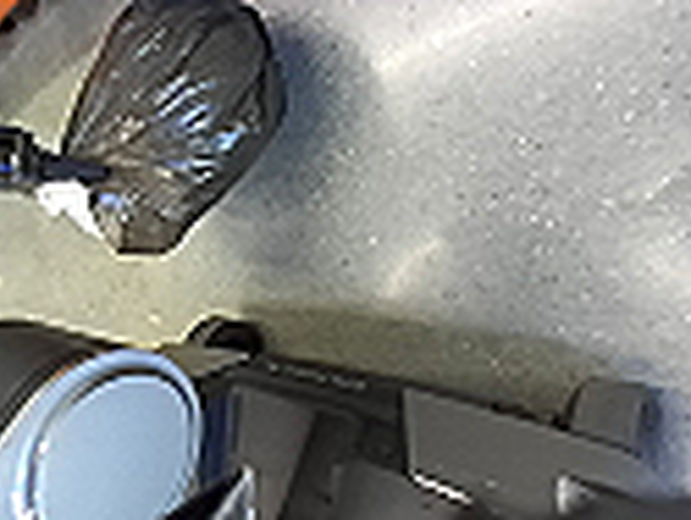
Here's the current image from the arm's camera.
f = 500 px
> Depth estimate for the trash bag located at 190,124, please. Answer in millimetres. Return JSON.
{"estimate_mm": 577}
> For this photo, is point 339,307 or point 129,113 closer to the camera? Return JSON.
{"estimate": "point 129,113"}
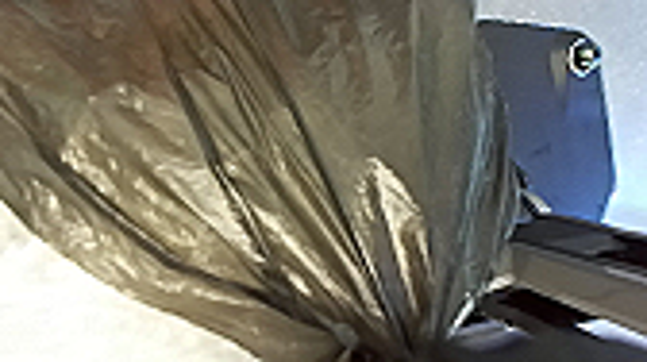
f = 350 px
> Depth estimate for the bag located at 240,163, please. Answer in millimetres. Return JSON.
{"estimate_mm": 137}
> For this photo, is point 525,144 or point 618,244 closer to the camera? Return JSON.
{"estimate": "point 618,244"}
